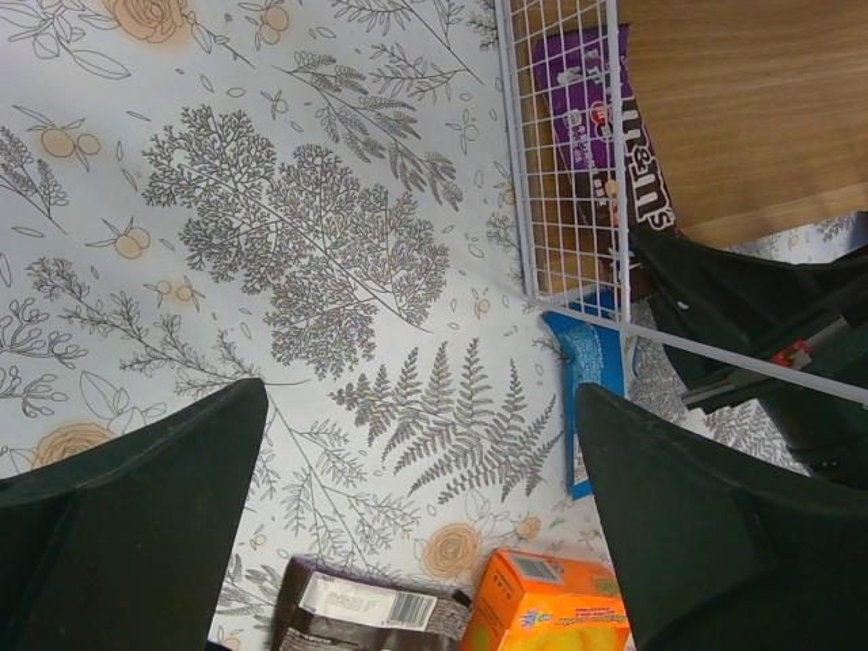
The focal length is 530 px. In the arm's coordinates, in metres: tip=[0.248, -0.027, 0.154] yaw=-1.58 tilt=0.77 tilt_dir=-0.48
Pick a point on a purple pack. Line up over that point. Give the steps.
Purple pack: pixel (583, 54)
Going straight down, the gripper lands at: (312, 314)
Offset right in the picture ≈ 0.105 m
Offset up in the picture ≈ 0.118 m
Picture right, in the arm's axes = (cos(yaw), sin(yaw)) = (cos(-1.58), sin(-1.58)) = (-0.009, -1.000)
Picture up, in the arm's axes = (-sin(yaw), cos(yaw)) = (1.000, -0.009)
Move = offset right × picture right + offset up × picture up = 0.105 × (-0.009, -1.000) + 0.118 × (1.000, -0.009) = (0.117, -0.106) m
Target = tip + move = (0.248, -0.027) + (0.117, -0.106) = (0.365, -0.133) m
Length of the move = √(0.117² + (-0.106)²) = 0.158 m
Lined up already (within 0.02 m)? 0.158 ≥ 0.02, so no
